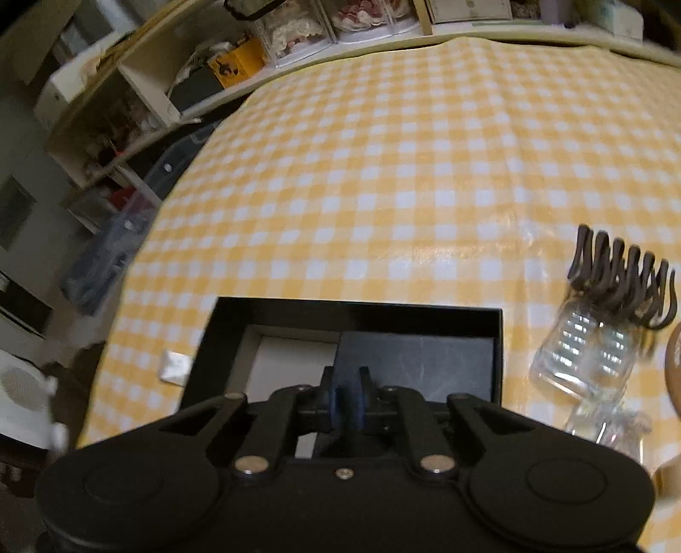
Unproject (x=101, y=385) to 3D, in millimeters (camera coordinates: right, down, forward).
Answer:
(-323, 117, 309)

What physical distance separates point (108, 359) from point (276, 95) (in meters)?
0.519

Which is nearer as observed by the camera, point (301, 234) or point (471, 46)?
point (301, 234)

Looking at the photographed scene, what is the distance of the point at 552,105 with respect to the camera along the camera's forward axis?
0.940 feet

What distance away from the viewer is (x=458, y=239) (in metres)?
0.260

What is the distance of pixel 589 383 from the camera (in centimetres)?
15.4

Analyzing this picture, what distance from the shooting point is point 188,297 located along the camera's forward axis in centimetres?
32.3

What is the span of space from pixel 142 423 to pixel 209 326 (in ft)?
0.561

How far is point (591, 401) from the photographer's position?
152mm

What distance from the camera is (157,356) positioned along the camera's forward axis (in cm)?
30.0

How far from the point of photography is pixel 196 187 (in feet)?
1.379

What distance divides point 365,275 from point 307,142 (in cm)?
22.9

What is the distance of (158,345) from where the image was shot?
30.7 cm

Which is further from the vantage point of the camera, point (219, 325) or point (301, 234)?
point (301, 234)

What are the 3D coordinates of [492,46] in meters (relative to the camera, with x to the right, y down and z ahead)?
(0.242, -0.417, 0.363)

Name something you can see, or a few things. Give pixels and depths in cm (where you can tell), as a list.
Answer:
- yellow box (238, 64): 56.2 cm
- bench stand cream shelves (141, 98)

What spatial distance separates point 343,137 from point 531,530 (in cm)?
40.8

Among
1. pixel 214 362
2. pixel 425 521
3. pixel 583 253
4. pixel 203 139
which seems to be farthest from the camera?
pixel 203 139
